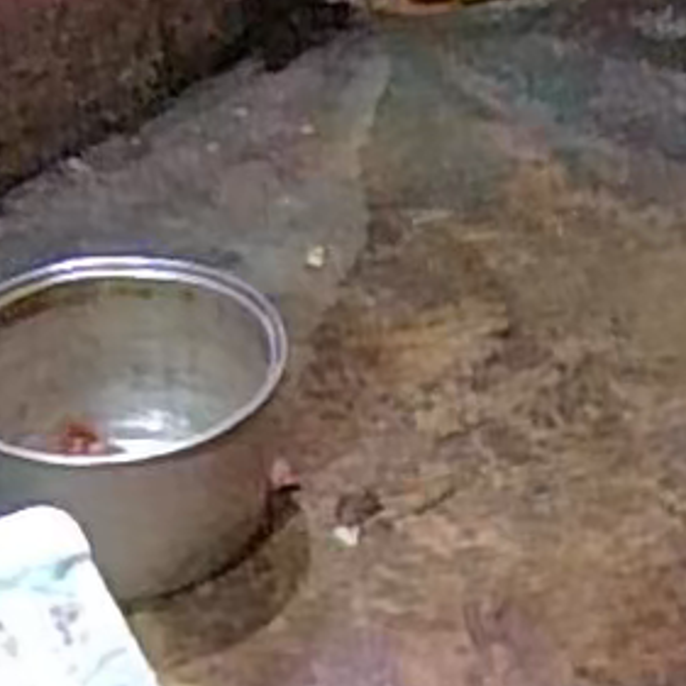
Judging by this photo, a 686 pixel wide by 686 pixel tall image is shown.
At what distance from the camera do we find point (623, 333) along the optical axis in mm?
1416

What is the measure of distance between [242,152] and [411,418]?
0.533 meters

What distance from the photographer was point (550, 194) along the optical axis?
1612 millimetres

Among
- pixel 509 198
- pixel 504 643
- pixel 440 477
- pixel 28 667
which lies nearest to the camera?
pixel 28 667

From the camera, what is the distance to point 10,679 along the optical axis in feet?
1.370

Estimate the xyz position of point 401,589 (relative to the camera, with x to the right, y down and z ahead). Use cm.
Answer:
(4.2, 17.6, 117.4)

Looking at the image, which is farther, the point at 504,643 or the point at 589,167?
the point at 589,167

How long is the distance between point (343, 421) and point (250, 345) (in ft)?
0.435

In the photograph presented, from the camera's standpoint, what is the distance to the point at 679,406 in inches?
53.08

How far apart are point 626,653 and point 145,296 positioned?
0.435 meters

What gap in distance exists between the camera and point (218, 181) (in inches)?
65.32

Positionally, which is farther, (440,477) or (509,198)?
(509,198)

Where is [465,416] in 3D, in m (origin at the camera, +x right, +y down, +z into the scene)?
(0.099, 0.059, 1.337)

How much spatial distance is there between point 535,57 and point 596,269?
49.5 cm

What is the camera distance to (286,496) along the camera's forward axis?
4.157ft

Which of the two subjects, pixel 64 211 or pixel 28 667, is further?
pixel 64 211

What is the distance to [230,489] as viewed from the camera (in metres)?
1.272

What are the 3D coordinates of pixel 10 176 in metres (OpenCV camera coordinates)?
(-0.335, -0.167, 1.661)

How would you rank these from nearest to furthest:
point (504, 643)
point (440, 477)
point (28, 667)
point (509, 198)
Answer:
point (28, 667) < point (504, 643) < point (440, 477) < point (509, 198)

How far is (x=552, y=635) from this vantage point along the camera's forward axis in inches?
44.49

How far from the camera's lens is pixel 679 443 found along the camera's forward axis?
4.295 ft

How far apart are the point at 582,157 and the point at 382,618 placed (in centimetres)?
67.3

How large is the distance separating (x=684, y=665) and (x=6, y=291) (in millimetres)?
559
